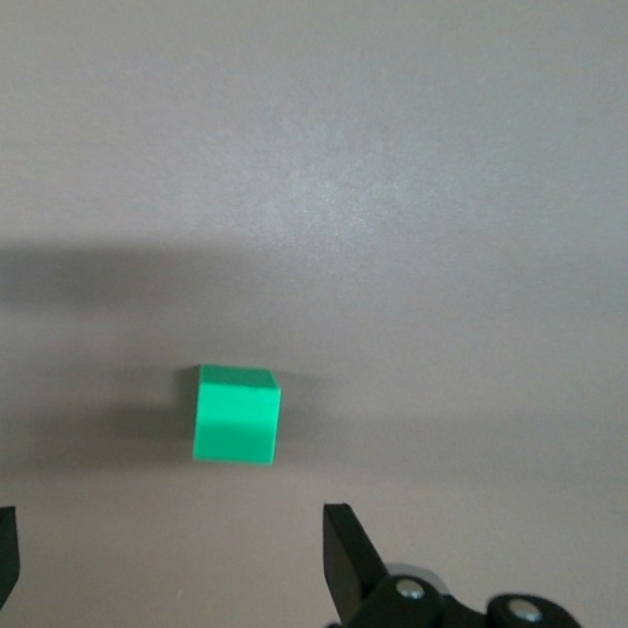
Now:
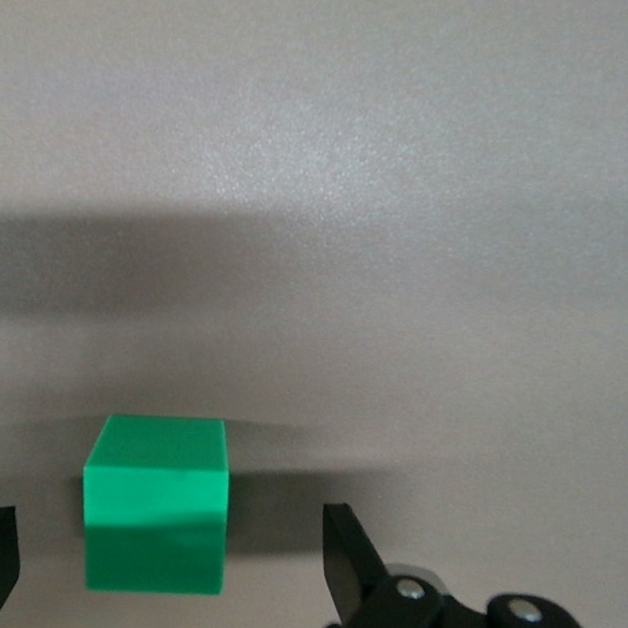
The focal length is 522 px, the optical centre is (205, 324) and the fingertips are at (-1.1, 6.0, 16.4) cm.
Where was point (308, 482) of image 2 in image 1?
[328, 412]
